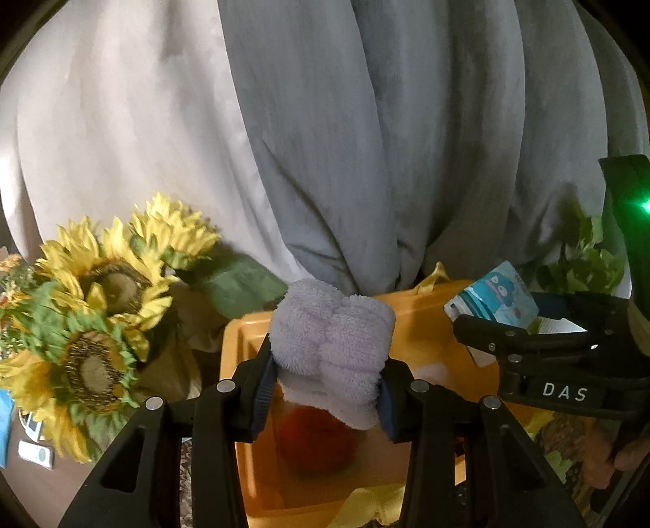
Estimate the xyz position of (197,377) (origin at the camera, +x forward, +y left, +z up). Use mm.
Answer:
(218, 128, -104)

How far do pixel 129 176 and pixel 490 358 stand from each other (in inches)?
15.50

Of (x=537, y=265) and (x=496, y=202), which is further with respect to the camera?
(x=537, y=265)

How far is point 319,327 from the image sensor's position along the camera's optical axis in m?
0.10

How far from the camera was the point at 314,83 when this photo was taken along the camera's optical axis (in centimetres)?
17.7

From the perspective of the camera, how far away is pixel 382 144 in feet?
0.71

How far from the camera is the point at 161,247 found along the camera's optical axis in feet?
0.51

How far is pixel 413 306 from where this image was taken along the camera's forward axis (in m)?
0.26

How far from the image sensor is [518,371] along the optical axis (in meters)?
0.07

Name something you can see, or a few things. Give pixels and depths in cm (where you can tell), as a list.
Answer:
- orange bin [410, 333]: 27.3 cm
- lilac fluffy scrunchie [330, 353]: 9.6 cm
- sunflowers [98, 321]
- red fuzzy ball [315, 440]: 20.4 cm

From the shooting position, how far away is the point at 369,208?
0.831 ft

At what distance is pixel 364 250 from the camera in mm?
294

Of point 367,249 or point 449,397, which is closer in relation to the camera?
point 449,397

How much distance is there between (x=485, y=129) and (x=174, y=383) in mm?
400

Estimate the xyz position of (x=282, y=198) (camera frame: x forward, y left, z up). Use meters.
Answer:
(0.324, 0.053, 0.104)

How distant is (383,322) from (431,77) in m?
0.27

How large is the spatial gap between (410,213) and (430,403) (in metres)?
0.26

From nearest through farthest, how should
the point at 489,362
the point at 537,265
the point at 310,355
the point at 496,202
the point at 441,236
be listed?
the point at 310,355, the point at 489,362, the point at 496,202, the point at 441,236, the point at 537,265
